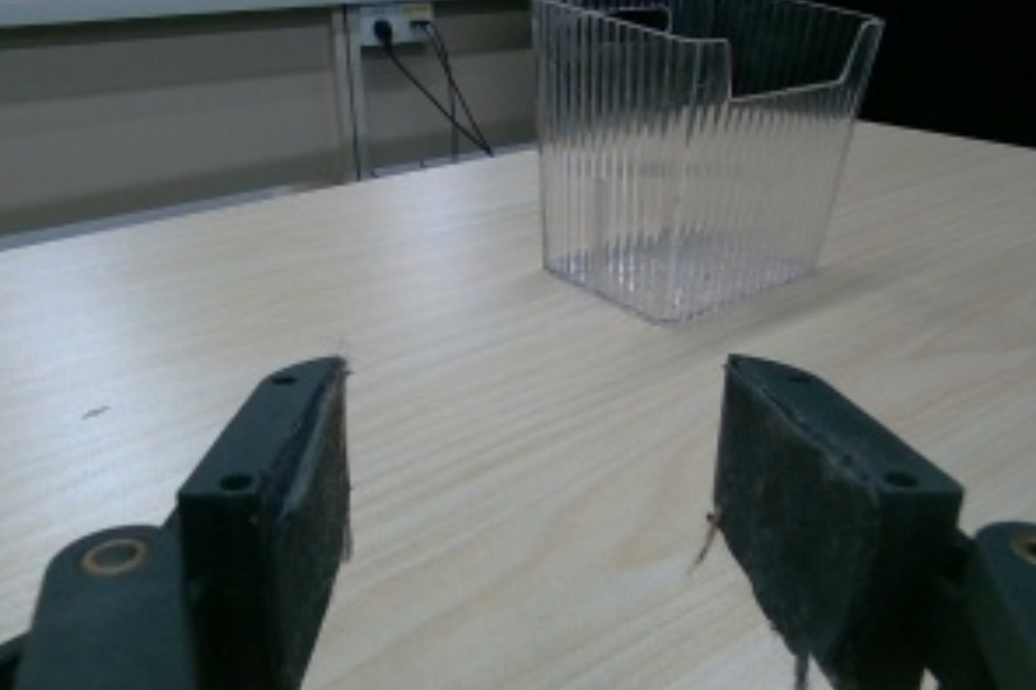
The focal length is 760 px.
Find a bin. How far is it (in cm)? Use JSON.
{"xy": [694, 148], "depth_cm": 26.0}
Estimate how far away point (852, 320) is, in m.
0.302
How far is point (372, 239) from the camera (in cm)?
39.4
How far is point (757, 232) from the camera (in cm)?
30.2
